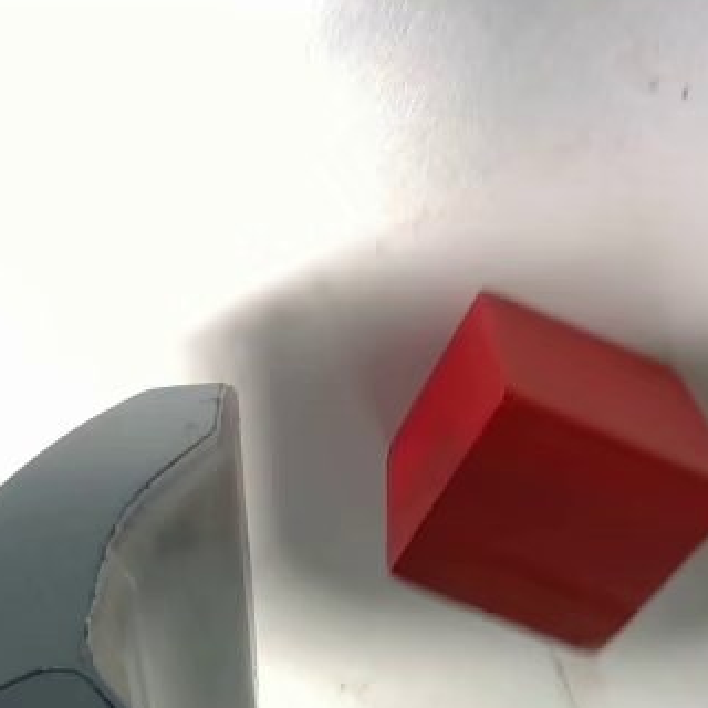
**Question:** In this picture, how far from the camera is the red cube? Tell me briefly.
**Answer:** The estimated depth of the red cube from the camera is 0.128 meters.

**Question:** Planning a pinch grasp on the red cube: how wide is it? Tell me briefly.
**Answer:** The span of the red cube from edge to edge is 0.055 meters.

